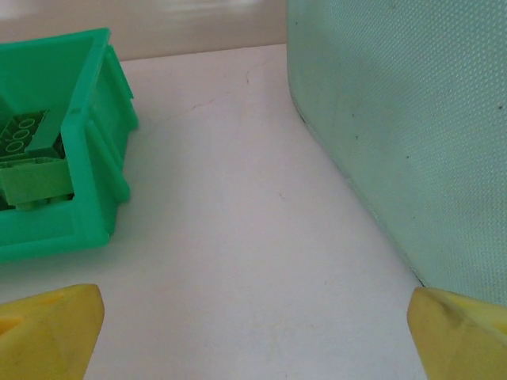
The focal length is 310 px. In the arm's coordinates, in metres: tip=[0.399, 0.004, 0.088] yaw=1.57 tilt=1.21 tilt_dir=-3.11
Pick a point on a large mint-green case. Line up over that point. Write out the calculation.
Large mint-green case: at (398, 81)
Going straight down, the gripper lands at: (269, 365)
Error right in the image ≈ 0.063 m
Error up in the image ≈ 0.086 m
Image right, in the arm's axes = (cos(yaw), sin(yaw)) = (cos(1.57), sin(1.57)) = (0.001, 1.000)
Image up, in the arm's axes = (-sin(yaw), cos(yaw)) = (-1.000, 0.001)
Move = error right × image right + error up × image up = 0.063 × (0.001, 1.000) + 0.086 × (-1.000, 0.001) = (-0.086, 0.063) m
Goal = tip + move = (0.399, 0.004) + (-0.086, 0.063) = (0.313, 0.067) m
Distance to move = √((-0.086)² + 0.063²) = 0.107 m
Lined up to begin with (within 0.02 m)? 0.107 ≥ 0.02, so no
